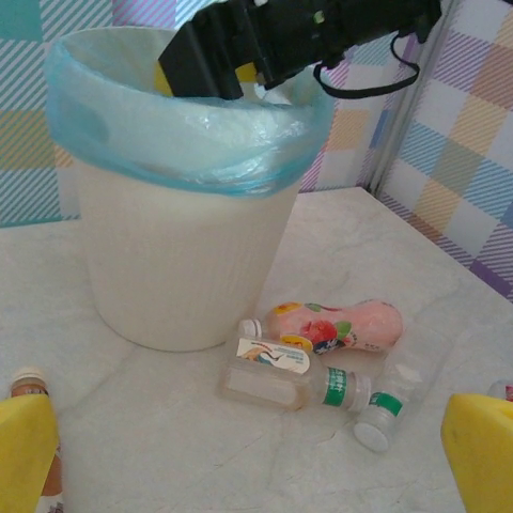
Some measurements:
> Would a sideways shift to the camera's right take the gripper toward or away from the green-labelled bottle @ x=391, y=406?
toward
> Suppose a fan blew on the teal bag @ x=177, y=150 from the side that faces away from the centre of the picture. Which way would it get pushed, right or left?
right
